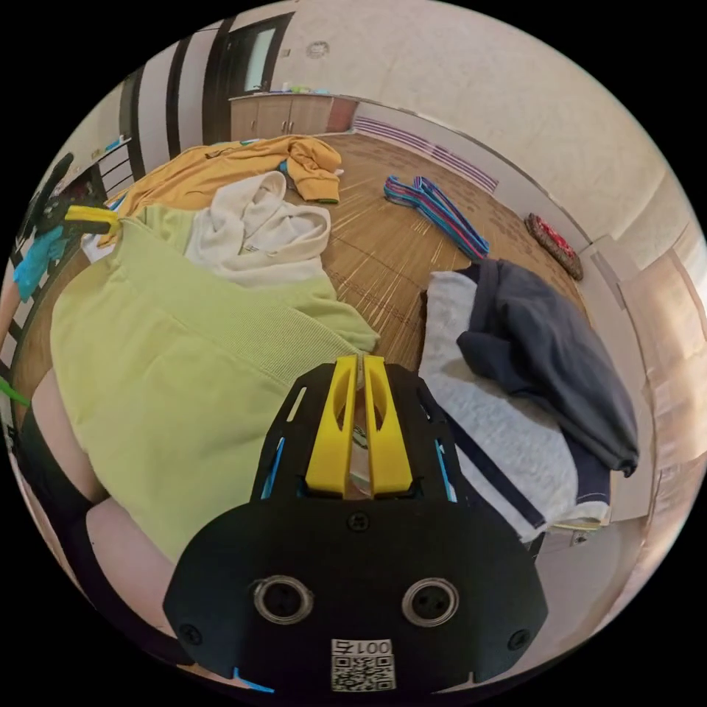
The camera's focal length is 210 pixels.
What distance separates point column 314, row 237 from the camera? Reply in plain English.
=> Close to 12.2 inches.
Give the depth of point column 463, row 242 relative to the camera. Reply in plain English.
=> Point column 463, row 242 sits about 19.0 inches away.
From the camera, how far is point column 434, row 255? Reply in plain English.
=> Point column 434, row 255 sits about 17.5 inches away.
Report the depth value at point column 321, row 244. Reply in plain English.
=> About 12.0 inches.
